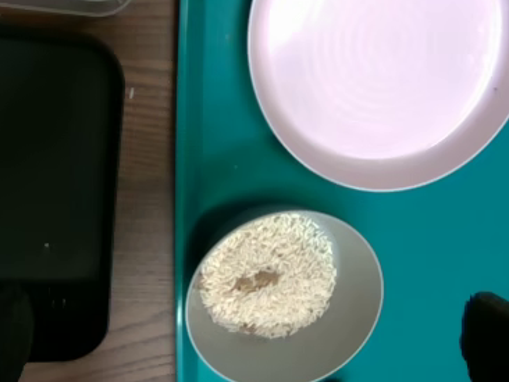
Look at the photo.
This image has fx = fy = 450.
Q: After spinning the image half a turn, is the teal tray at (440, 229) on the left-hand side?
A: yes
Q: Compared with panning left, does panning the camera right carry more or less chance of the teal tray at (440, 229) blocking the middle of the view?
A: more
